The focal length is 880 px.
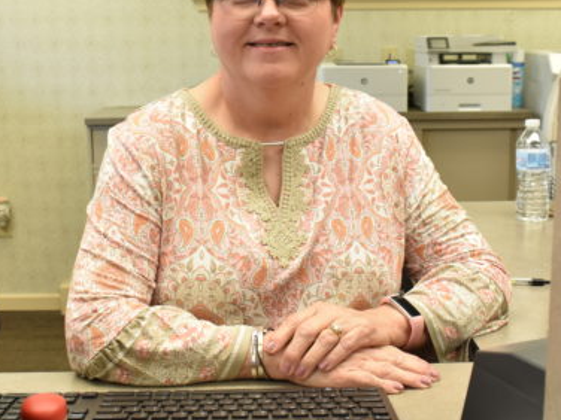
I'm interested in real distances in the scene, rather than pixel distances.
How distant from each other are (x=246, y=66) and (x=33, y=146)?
9.82ft

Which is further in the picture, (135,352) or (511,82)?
(511,82)

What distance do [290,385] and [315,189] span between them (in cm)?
39

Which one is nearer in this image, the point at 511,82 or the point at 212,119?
the point at 212,119

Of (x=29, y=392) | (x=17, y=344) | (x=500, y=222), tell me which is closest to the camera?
(x=29, y=392)

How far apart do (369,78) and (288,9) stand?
2409 mm

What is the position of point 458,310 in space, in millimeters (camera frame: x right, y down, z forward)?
(279, 157, 1389)

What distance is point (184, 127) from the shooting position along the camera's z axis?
1460mm

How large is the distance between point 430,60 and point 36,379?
2.99 metres

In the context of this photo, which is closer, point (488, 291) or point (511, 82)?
point (488, 291)

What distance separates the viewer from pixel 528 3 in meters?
4.23

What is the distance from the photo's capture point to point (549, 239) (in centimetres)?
210

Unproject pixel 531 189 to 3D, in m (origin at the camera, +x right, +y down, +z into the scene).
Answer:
(0.67, -0.05, 2.35)

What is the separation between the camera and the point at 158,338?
1227 millimetres

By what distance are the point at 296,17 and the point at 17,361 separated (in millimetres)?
2553

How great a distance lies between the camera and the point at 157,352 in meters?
1.22

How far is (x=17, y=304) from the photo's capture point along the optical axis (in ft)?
14.2

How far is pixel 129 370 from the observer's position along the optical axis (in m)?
1.22

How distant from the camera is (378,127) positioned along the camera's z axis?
1.56m

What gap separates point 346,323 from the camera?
50.0 inches

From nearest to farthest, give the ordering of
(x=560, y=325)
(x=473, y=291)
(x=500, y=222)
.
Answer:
1. (x=560, y=325)
2. (x=473, y=291)
3. (x=500, y=222)

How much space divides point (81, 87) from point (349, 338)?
3161 millimetres

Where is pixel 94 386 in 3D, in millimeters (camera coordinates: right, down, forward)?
(-254, 242, 1215)
